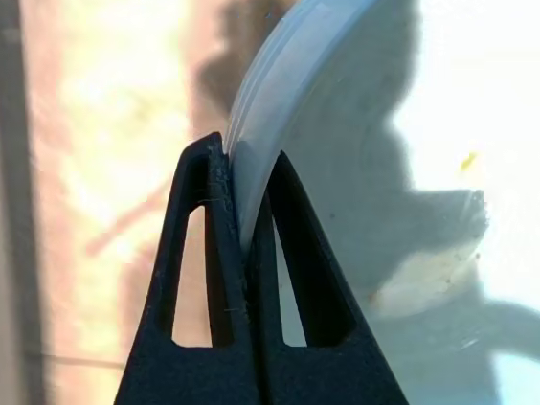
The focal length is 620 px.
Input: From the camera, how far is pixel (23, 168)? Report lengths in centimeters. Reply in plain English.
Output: It's 63.1 cm away.
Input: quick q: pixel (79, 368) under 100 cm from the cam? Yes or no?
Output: Yes
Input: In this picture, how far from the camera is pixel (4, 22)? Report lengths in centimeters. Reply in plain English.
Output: The camera is 59.1 cm from pixel (4, 22).
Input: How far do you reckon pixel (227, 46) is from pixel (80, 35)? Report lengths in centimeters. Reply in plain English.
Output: I'd say 14.6 cm.
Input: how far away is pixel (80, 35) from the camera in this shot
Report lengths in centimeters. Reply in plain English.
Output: 59.1 cm, roughly.
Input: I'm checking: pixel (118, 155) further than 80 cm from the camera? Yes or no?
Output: No
